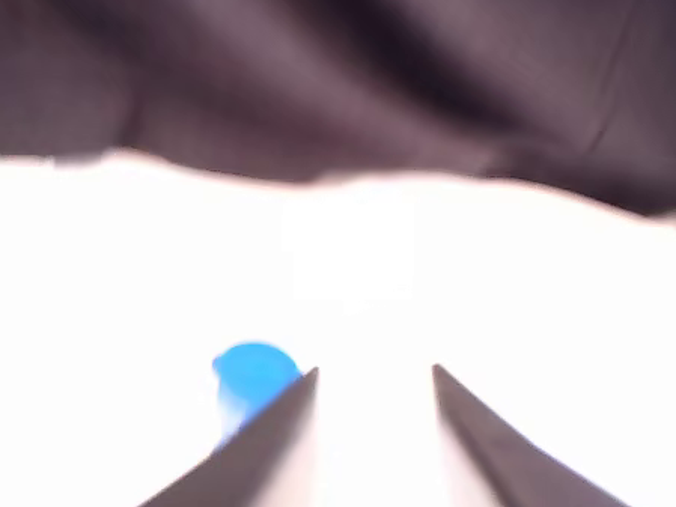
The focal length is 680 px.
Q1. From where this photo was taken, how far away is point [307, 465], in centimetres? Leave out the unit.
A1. 11.3

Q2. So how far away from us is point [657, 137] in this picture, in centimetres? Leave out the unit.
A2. 47.3

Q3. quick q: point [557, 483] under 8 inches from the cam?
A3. Yes.

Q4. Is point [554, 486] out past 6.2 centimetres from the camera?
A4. Yes.

